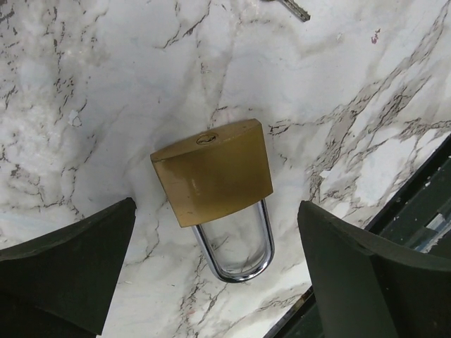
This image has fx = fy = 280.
Query: After a 10 cm push forward along its pointing axis, is the end effector still shy of the key near <301, 13>?
Result: No.
Query: Is the padlock near <213, 174> within 3.8 cm of the gripper's line of approach?
Result: Yes.
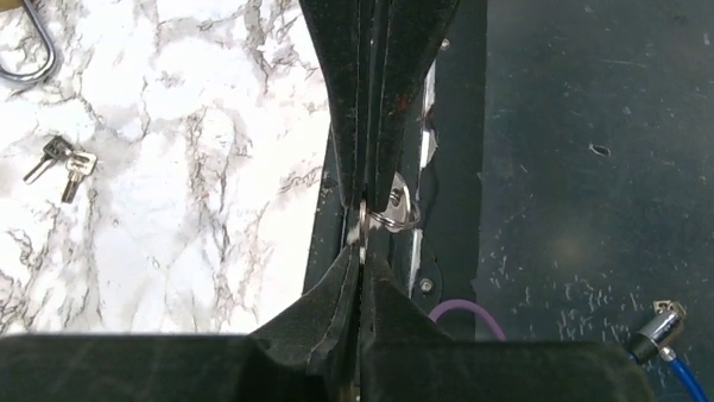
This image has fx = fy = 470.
Query: After a 40 cm push forward along its pointing axis, is the end effector still shy of the silver key near <80, 164>?
Result: No.
